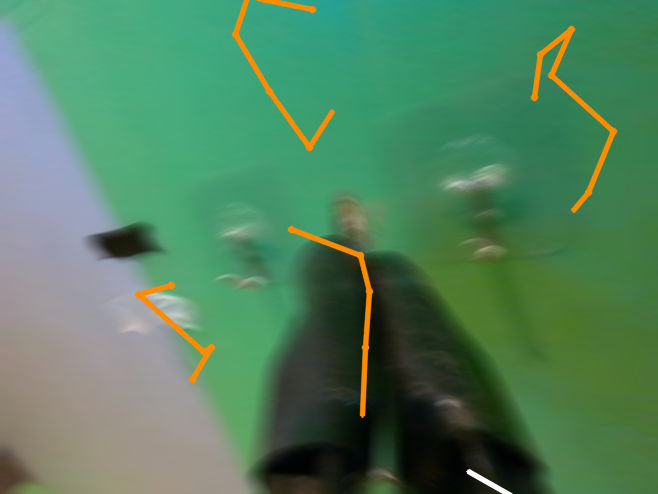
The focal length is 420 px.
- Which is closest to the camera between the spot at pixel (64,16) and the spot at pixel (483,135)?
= spot at pixel (483,135)
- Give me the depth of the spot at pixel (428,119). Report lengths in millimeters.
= 139
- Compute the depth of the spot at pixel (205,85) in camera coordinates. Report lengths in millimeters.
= 173
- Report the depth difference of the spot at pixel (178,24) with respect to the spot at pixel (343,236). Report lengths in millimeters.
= 63
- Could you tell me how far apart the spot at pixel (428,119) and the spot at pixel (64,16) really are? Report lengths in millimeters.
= 179
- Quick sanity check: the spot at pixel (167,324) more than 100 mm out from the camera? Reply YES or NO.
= YES
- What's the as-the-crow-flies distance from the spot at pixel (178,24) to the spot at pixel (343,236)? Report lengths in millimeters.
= 124
